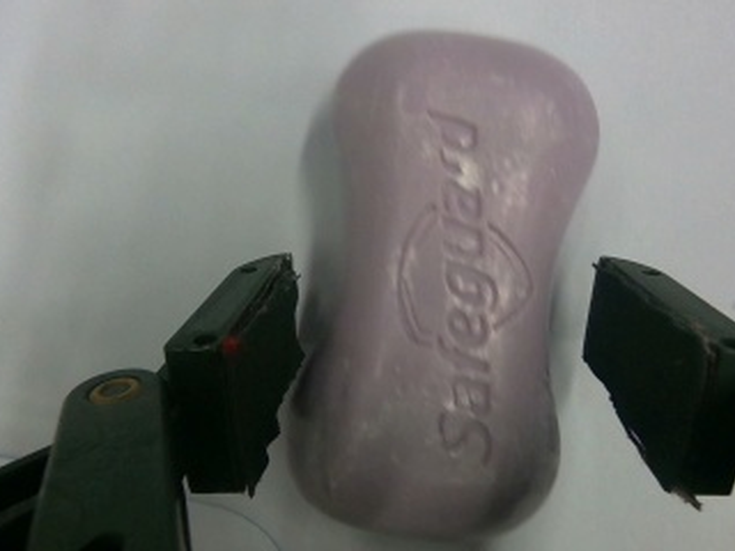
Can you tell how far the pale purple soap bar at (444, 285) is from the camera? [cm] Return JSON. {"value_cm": 7.6}
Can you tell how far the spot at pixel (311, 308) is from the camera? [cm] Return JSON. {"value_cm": 10.3}
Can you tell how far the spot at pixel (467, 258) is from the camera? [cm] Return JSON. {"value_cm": 7.6}
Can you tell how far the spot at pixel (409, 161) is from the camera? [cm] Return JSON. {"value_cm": 7.7}
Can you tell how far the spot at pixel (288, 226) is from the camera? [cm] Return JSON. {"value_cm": 11.6}
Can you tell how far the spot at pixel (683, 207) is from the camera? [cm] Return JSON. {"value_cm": 11.4}
